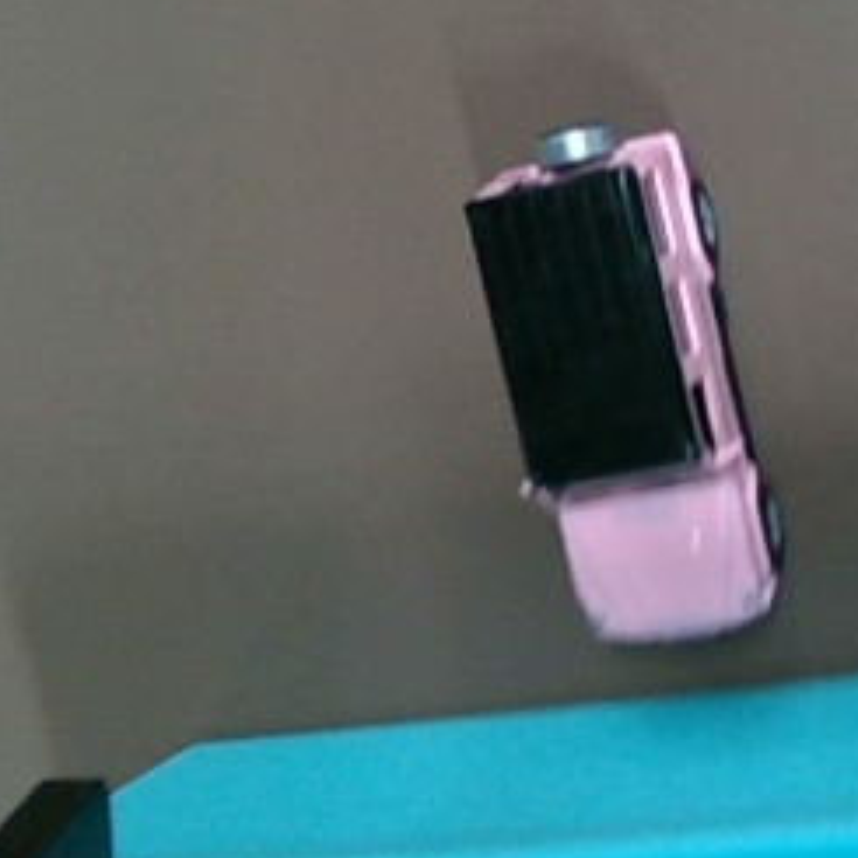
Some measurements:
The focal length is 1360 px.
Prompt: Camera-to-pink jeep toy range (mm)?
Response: 313 mm

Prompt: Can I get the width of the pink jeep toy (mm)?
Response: 55 mm

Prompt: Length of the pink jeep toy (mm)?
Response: 130 mm

